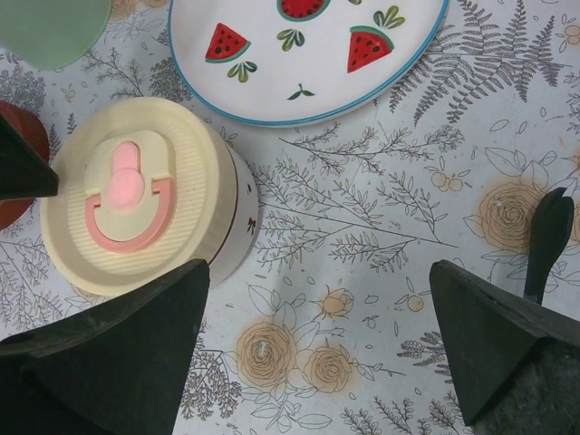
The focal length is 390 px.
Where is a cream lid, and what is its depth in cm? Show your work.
Position in the image: (137, 217)
Edges: (41, 227), (230, 157)
Apparent span = √((230 - 41)² + (227 - 157)²) = 202 px
Physical span ≈ 11.8 cm
Depth = focal length × physical span / apparent span = 390 × 11.8 / 202 = 22.8 cm
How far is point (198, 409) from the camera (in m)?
0.247
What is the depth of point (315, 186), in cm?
26.0
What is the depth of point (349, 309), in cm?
23.8
